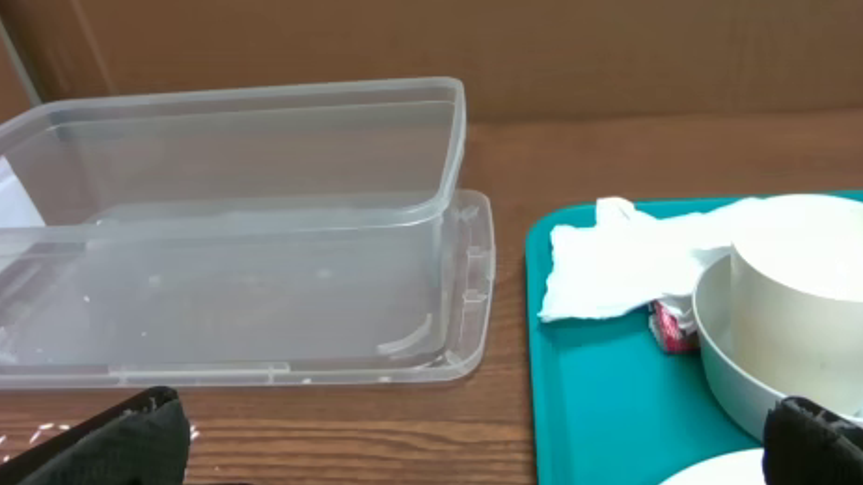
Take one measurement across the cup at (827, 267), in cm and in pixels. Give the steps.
True size ≈ 8.8 cm
Edges: (765, 381), (862, 204)
Apparent size = √((862 - 765)² + (381 - 204)²) = 202 px
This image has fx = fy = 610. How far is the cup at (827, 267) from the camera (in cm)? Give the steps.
Distance = focal length · true size / apparent size = 610 · 8.8 / 202 = 26.6 cm
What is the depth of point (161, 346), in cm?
32.9
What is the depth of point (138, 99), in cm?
43.9
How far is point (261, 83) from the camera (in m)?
0.635
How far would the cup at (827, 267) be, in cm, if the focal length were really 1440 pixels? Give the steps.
Distance = focal length · true size / apparent size = 1440 · 8.8 / 202 = 62.7 cm
